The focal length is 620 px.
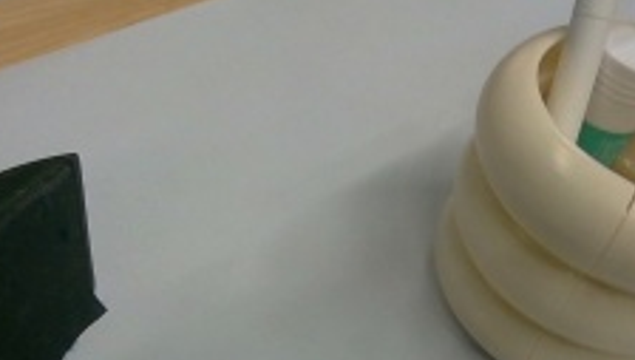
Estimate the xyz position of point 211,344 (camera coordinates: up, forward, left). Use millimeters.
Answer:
(-60, 227, 38)

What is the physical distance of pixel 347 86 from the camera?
0.32m

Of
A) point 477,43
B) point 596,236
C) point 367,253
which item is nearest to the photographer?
point 596,236

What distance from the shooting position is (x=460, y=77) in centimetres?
33.4

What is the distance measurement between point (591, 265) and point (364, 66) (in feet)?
0.64

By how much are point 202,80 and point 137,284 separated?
0.12 m

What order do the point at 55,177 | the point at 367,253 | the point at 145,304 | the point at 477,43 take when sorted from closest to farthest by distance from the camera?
the point at 55,177 → the point at 145,304 → the point at 367,253 → the point at 477,43

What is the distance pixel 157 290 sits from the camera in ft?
0.79

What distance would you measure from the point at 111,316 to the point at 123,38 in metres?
0.17

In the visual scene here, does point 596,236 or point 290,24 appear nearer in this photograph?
point 596,236

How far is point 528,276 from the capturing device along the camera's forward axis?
18.6 centimetres

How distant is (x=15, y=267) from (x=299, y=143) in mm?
225

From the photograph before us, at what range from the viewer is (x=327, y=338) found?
0.23 m

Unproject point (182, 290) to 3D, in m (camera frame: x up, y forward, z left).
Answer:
(-0.042, 0.241, 0.052)

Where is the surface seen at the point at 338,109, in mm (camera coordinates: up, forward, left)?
(36, 312, -11)

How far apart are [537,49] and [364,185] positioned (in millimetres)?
109

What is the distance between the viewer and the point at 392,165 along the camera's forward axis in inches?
11.40

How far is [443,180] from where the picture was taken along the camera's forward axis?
0.28 metres

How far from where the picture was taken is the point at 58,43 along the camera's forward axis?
0.36m

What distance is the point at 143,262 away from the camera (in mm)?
248

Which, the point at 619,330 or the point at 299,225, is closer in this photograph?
the point at 619,330

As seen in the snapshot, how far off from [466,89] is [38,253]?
0.926 feet
